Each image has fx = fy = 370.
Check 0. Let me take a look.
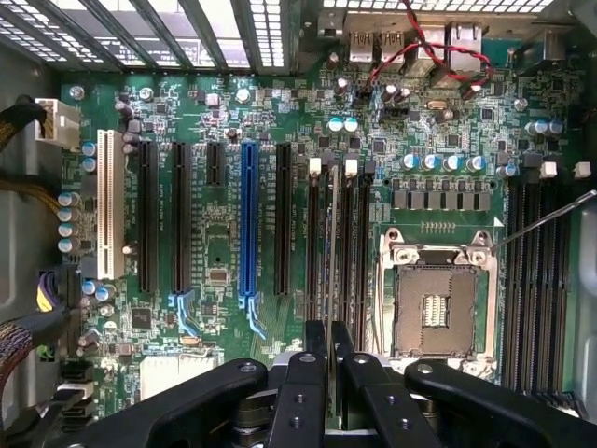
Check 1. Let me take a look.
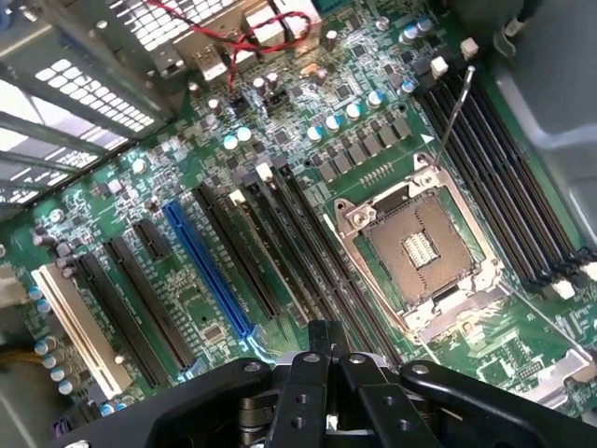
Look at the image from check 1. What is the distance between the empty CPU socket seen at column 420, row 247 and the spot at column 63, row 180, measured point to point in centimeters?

21.8 cm

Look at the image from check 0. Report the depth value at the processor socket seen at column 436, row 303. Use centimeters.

22.9 cm

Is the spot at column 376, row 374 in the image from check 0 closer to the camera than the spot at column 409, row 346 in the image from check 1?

yes

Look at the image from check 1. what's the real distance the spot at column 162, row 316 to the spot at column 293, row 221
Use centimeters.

9.8 cm

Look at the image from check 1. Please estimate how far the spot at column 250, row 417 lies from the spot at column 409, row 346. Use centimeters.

15.2 cm

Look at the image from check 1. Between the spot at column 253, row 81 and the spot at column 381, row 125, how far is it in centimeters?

8.0 cm

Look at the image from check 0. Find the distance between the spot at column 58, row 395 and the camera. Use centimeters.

21.3 cm

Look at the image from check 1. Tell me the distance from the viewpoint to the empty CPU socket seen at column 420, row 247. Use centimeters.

22.4 cm

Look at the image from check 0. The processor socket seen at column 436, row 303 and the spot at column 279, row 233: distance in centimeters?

10.7 cm

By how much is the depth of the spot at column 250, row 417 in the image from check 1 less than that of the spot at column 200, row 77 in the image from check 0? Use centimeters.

12.3 cm

